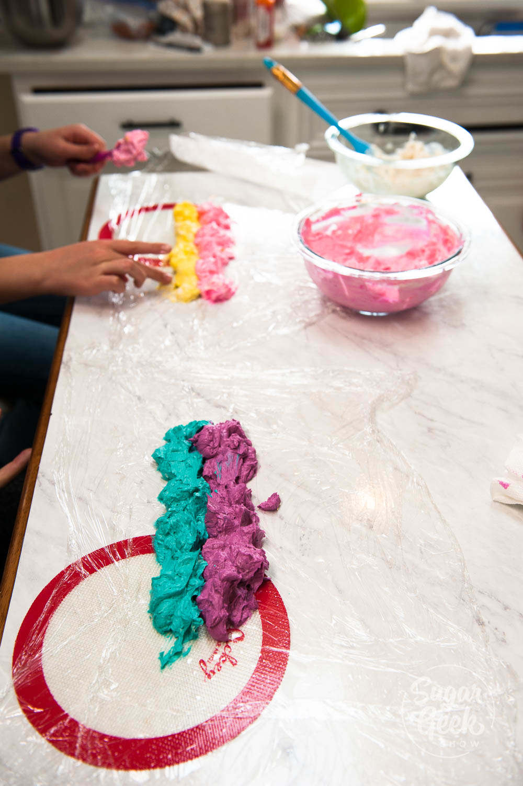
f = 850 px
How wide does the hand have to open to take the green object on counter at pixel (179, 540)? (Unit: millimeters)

49

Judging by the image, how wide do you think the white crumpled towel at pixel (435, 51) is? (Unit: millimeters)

179

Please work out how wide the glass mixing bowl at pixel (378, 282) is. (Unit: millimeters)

209

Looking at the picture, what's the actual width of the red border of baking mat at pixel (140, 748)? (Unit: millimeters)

217

